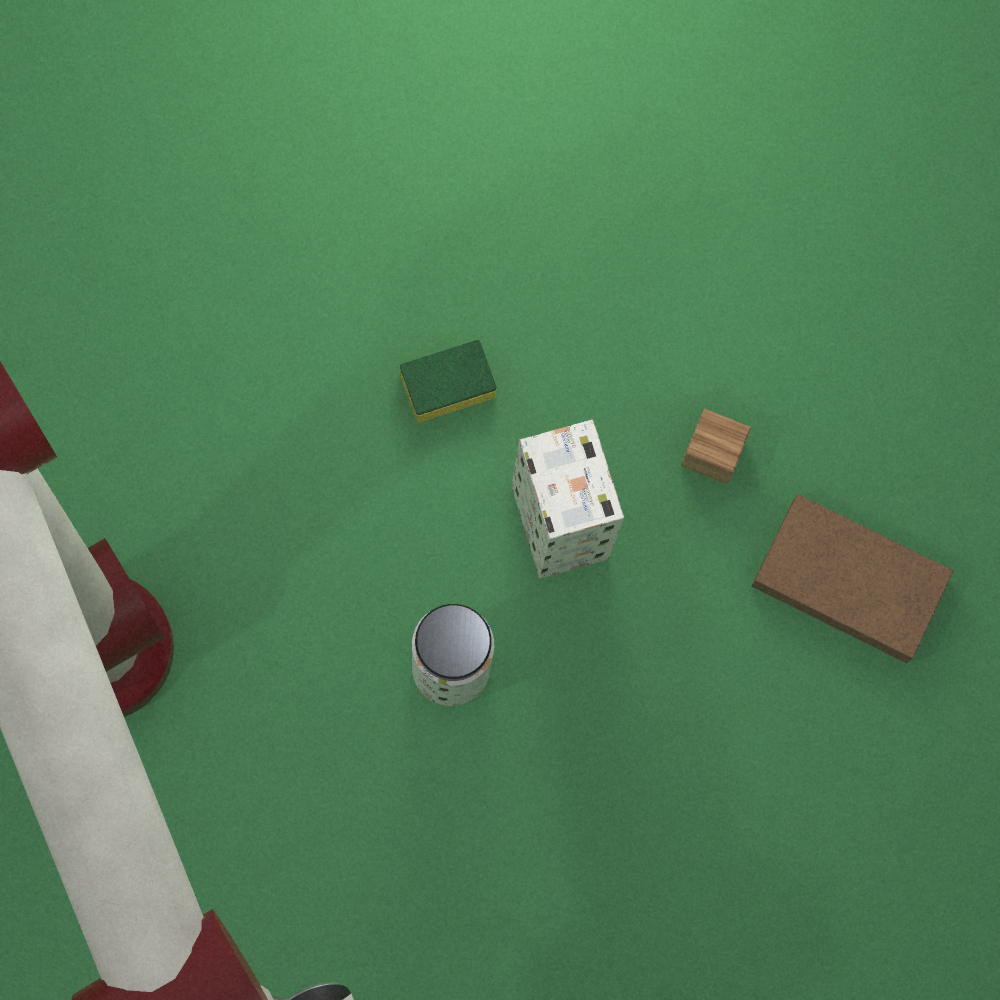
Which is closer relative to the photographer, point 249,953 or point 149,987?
point 149,987

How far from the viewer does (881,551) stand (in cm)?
225.1

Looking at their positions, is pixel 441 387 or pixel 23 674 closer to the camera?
pixel 23 674

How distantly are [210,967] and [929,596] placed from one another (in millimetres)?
925

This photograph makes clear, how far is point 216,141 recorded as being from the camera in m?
2.362

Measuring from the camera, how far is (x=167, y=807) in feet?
7.200

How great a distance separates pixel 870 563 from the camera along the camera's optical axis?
7.375 ft

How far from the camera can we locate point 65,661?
160.2 cm

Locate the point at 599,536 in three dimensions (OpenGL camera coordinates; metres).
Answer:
(0.094, -0.035, -2.146)

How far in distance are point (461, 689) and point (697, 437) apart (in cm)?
35.6

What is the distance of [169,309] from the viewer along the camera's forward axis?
7.600ft

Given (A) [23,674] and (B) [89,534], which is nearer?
(A) [23,674]

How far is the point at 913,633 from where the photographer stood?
2.232 meters

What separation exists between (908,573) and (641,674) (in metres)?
0.284

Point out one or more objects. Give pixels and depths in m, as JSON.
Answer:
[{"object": "cube", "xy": [716, 446], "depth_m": 2.250}]

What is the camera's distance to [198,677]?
7.304 ft

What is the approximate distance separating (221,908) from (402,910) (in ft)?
0.570

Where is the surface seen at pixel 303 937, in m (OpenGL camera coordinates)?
(-0.188, -0.420, -2.170)
